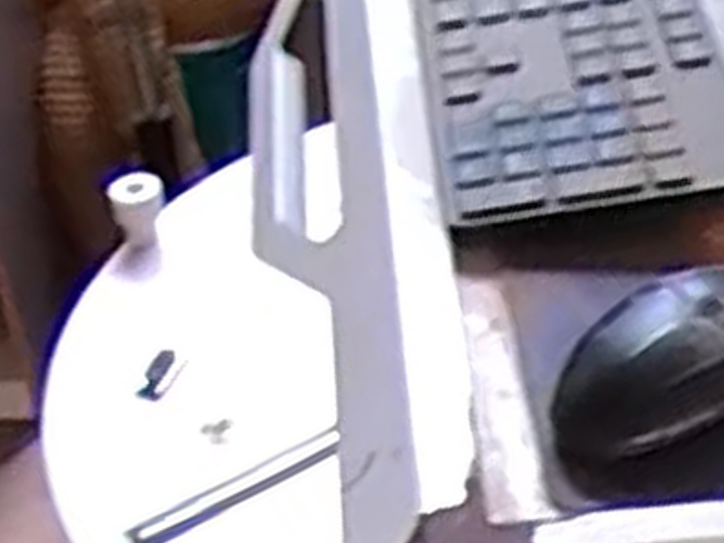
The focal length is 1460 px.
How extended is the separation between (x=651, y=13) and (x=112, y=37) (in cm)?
132.8

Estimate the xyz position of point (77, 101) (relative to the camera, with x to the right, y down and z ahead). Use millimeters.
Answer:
(-379, -227, 1988)

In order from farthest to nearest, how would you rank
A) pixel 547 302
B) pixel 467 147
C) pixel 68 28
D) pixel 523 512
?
pixel 68 28
pixel 467 147
pixel 547 302
pixel 523 512

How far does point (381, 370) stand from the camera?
1.733 feet

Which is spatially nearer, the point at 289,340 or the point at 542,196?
the point at 542,196

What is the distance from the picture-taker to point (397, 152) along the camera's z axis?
0.598 meters

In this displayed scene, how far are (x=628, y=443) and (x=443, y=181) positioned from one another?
0.153 metres

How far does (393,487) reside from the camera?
1.624 feet

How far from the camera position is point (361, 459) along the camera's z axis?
50.6 centimetres

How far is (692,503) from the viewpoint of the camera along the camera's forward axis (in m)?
0.460

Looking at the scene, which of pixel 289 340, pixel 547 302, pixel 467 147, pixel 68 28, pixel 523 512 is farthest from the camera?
pixel 68 28

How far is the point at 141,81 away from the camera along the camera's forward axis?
193.0cm

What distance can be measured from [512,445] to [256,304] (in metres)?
0.556

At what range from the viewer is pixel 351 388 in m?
0.529

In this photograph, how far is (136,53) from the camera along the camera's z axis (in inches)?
74.38

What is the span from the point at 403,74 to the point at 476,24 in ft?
0.152

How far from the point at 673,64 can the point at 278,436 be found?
446 millimetres

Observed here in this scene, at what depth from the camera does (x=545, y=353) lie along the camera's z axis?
1.660 feet

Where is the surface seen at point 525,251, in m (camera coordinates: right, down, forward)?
(0.063, -0.008, 0.563)

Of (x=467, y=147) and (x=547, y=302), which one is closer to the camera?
(x=547, y=302)

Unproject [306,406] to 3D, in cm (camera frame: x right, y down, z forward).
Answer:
(-3.7, 8.9, 96.8)

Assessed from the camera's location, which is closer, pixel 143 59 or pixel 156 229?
pixel 156 229

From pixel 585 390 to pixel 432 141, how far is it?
155 mm
